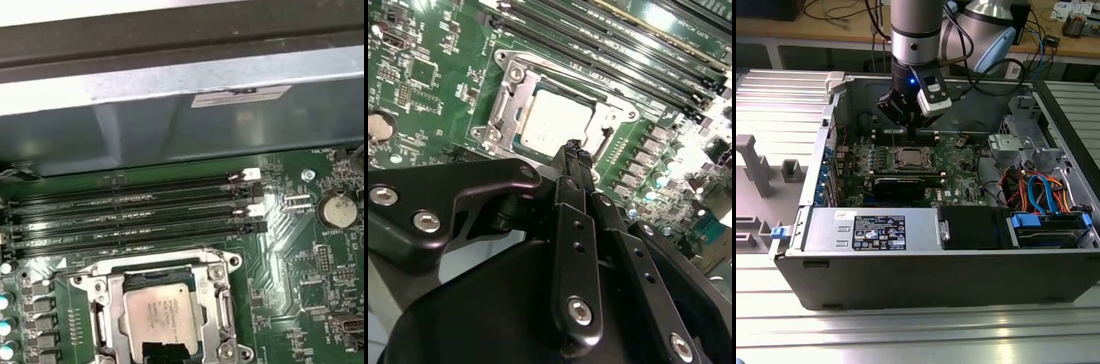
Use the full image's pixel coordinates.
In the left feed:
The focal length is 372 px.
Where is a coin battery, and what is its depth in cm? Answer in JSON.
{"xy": [335, 210], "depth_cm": 22.0}
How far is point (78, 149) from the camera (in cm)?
18.1
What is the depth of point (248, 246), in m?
0.225
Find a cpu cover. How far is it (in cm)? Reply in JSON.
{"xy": [100, 303], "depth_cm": 21.9}
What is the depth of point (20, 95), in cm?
7.8
